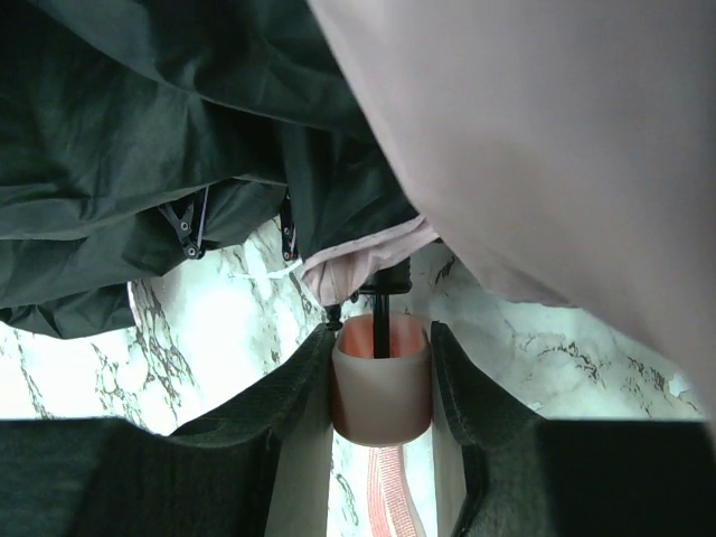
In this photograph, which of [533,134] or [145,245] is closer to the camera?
[533,134]

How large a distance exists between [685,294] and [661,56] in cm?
6.4

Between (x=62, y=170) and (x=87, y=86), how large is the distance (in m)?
0.027

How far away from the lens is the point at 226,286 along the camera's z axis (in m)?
0.200

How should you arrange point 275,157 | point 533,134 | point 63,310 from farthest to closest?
point 63,310, point 275,157, point 533,134

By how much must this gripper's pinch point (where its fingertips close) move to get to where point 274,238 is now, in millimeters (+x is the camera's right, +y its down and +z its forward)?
(-39, -32, 38)

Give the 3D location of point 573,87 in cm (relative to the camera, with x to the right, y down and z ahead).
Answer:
(5.9, -4.9, 12.7)

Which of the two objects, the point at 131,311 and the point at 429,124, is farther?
the point at 131,311

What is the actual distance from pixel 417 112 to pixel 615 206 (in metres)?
0.062

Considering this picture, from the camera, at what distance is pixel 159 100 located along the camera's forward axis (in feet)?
0.481

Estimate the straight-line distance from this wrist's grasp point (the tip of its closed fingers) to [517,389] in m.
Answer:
0.048

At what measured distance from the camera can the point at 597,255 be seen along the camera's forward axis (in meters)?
0.134

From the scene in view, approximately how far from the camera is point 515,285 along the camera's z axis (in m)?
0.148

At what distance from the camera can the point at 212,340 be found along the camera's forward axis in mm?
207

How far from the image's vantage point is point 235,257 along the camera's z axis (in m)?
0.196

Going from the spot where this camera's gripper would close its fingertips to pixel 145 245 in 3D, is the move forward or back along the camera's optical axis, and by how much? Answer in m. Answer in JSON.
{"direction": "forward", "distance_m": 0.023}

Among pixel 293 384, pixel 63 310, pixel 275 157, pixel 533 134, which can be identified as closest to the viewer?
pixel 293 384

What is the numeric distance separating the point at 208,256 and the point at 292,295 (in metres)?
0.041

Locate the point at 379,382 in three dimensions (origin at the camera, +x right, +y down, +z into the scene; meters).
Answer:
(0.005, 0.023, 0.097)

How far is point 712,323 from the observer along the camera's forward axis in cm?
12.5

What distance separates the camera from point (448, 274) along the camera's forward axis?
0.522 feet

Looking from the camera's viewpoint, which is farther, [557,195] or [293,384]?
[557,195]

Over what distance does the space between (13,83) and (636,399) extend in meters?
0.210

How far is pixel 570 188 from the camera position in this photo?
0.133 m

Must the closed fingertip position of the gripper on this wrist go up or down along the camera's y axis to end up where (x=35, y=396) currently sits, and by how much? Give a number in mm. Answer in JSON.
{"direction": "down", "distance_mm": 45}

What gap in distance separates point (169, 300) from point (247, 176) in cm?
8.8

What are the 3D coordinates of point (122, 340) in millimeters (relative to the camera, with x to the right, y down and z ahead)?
(-106, 33, 230)
